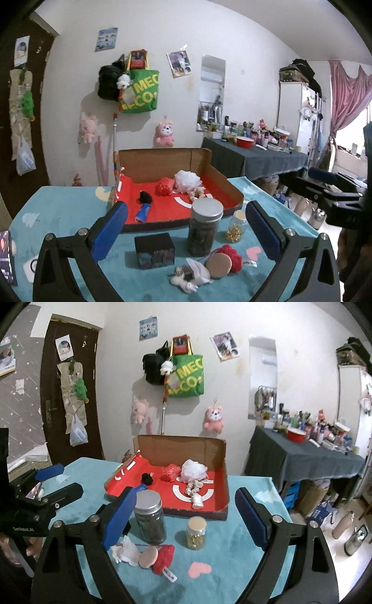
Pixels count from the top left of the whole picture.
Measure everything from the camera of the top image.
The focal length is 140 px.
Tell me if the red puff at pixel <165, 187> would slide into a 1 inch opening without touching the sides. (yes/no)

no

please estimate depth for the small jar at pixel <236, 226>
A rough figure will do. Say it as you would aloud.

eleven inches

distance the black pompom at pixel <145, 197> and the tall jar at pixel <205, 229>
A rough figure will do. Say it as you would aloud.

nine inches

